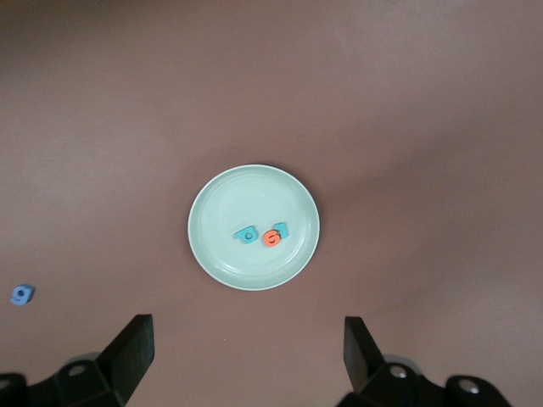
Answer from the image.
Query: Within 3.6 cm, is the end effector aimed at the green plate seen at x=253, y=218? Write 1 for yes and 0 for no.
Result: 1
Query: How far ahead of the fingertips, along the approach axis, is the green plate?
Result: 35.4 cm
